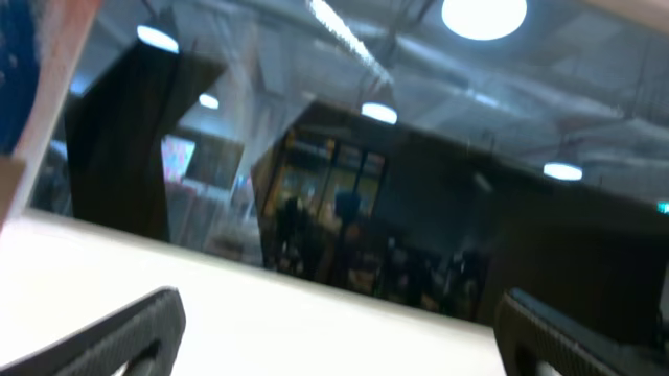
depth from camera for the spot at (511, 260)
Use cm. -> 87.7
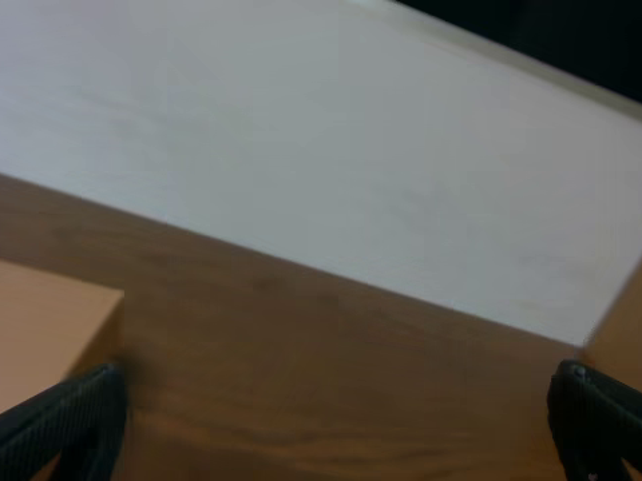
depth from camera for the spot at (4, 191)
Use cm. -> 54.9
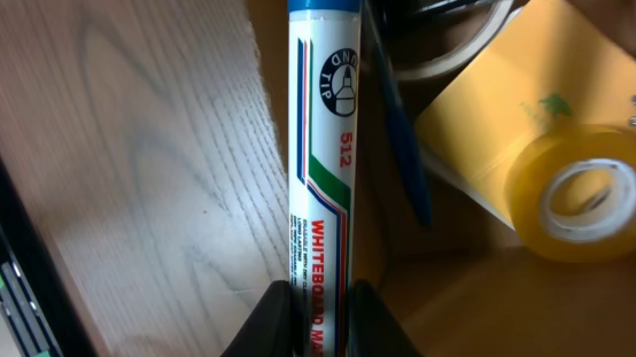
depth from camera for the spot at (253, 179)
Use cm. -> 24.1
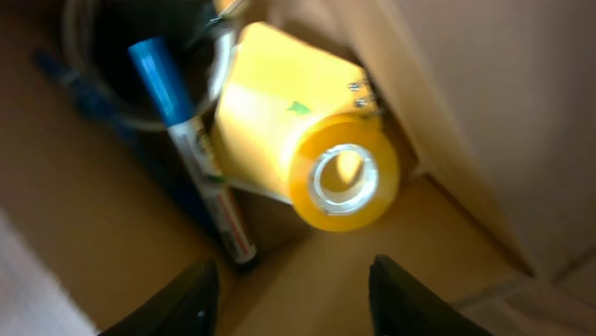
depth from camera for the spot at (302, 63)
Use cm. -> 15.5
